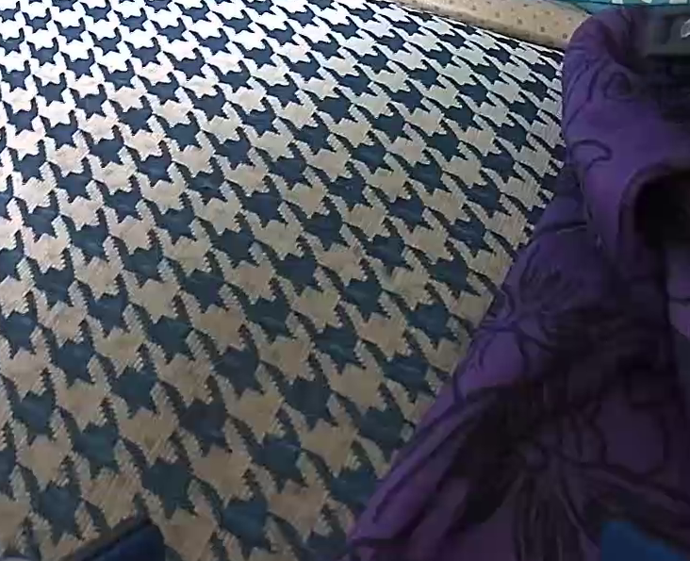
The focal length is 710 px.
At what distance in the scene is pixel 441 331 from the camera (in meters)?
0.229

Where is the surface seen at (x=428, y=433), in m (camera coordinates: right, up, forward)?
(0.022, -0.040, 0.179)

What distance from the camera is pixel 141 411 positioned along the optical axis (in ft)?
0.652

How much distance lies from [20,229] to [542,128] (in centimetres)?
22.2

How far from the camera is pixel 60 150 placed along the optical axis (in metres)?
0.270

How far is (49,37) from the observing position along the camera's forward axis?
32.2 centimetres

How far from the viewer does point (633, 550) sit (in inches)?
4.45

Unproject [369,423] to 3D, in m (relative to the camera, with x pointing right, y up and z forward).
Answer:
(0.007, -0.042, 0.205)

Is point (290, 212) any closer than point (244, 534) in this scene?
No

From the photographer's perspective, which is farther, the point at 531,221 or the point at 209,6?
the point at 209,6

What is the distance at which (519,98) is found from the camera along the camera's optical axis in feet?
1.036

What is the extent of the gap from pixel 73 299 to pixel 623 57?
223mm

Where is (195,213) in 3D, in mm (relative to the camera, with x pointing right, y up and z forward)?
(-55, 25, 254)

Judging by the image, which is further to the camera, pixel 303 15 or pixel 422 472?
pixel 303 15

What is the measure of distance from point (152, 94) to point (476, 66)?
154mm

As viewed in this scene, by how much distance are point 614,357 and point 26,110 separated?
0.260m

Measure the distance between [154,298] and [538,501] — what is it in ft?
0.449

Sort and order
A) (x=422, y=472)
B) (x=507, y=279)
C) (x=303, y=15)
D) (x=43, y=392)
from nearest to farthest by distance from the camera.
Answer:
(x=422, y=472) → (x=43, y=392) → (x=507, y=279) → (x=303, y=15)

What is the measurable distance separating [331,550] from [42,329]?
0.383 ft

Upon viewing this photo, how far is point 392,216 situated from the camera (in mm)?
260

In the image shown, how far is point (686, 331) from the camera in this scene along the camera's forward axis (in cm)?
20.2

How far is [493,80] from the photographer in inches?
12.75

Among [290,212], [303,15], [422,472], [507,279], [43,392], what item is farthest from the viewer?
[303,15]
